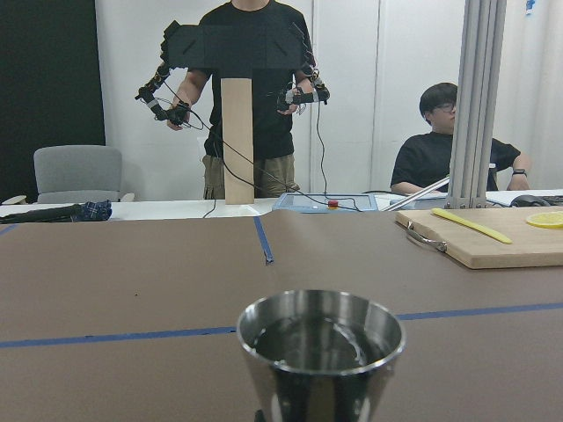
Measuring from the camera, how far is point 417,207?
3.818 ft

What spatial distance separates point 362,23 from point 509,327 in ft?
8.400

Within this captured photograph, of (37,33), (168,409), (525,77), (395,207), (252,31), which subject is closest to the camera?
(168,409)

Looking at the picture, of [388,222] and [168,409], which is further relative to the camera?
[388,222]

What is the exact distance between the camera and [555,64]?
2397mm

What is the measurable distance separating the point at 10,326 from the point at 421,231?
0.515 metres

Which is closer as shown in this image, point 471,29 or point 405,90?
point 471,29

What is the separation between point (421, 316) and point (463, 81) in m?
0.510

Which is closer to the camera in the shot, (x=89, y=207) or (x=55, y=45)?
(x=89, y=207)

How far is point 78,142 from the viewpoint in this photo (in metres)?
2.358

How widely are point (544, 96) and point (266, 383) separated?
2901 millimetres

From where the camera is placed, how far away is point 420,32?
8.584ft

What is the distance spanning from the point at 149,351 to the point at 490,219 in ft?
1.792

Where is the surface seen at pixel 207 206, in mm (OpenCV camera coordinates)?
(-243, -23, 1327)

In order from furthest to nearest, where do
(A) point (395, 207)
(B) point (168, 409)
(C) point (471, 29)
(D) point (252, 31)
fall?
(D) point (252, 31) → (A) point (395, 207) → (C) point (471, 29) → (B) point (168, 409)

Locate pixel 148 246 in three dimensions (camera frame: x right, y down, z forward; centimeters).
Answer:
(-18.6, 4.6, 56.8)

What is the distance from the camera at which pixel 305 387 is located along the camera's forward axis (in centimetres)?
16.4

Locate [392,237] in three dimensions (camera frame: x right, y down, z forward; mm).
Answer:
(164, 36, 605)

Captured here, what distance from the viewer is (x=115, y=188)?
2.273 m

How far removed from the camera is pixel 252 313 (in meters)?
0.218

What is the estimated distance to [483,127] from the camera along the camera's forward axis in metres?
0.729

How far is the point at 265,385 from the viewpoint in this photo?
0.578 feet

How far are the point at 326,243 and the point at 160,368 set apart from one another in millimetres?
330
